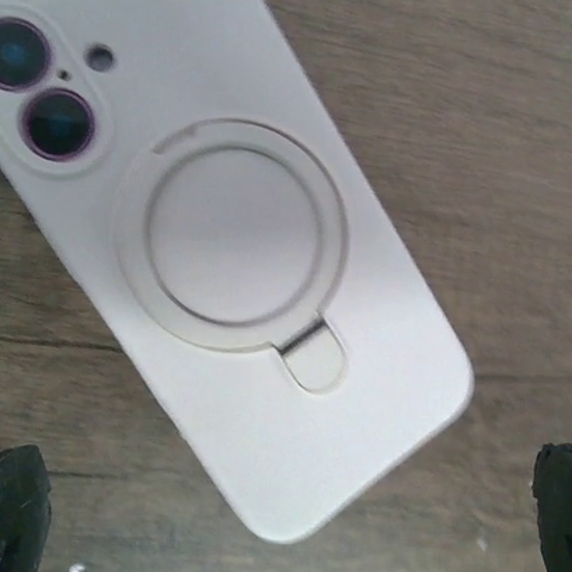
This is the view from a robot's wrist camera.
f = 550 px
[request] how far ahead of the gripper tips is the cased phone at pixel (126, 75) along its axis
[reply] 6.4 centimeters
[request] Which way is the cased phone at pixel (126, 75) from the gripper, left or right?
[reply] left
